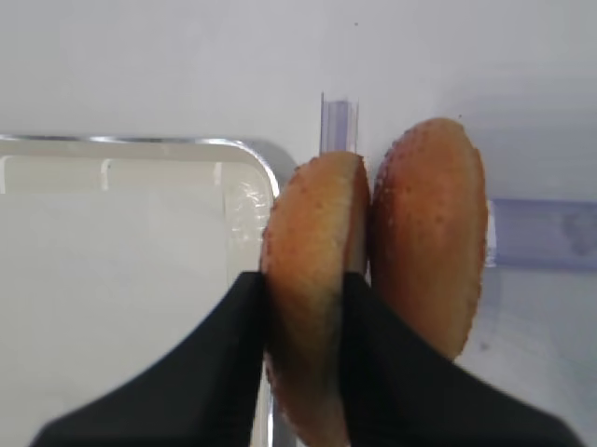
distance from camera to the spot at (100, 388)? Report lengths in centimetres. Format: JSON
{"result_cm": 27.4}

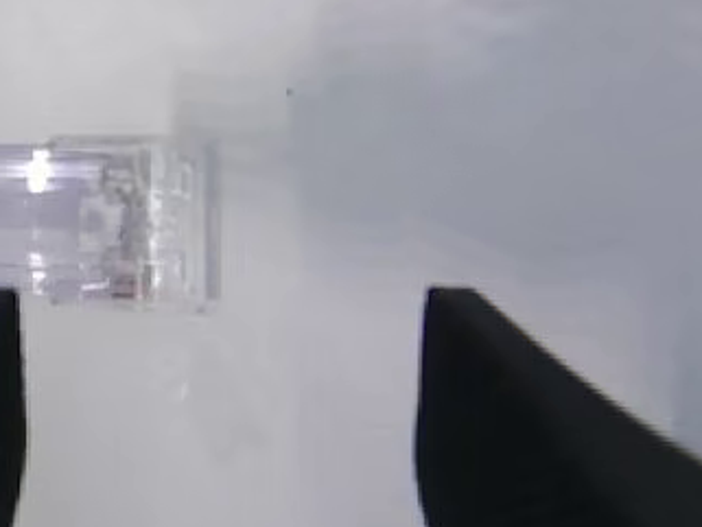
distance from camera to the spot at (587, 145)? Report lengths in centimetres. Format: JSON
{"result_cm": 23.4}

